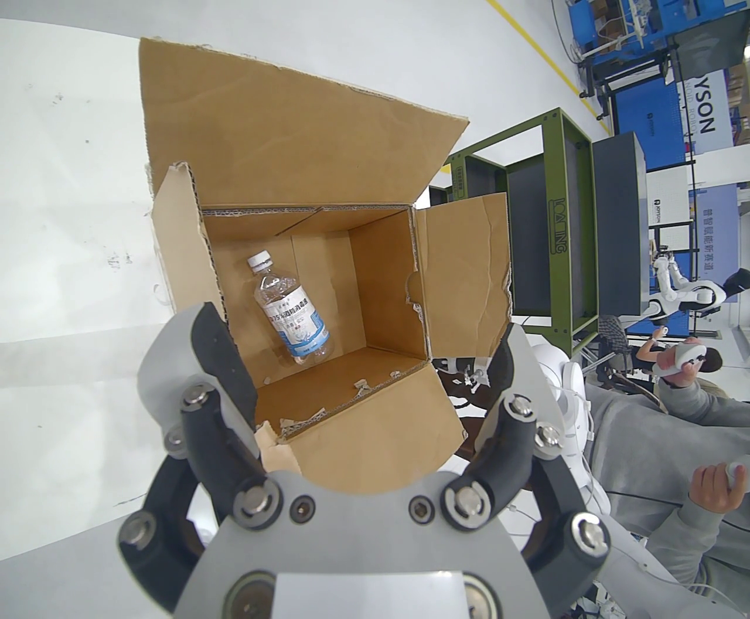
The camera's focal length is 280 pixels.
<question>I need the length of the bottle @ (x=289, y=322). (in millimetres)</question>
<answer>That's around 142 mm.</answer>
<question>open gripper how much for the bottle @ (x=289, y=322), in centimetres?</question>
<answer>Probably around 5.6 cm.</answer>
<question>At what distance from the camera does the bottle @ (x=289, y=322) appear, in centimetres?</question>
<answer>Roughly 34.0 cm.</answer>
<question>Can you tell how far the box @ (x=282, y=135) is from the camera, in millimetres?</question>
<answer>Estimated at 210 mm.</answer>
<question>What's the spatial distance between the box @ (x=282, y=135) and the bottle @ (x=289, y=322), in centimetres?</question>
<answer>I'd say 19.8 cm.</answer>
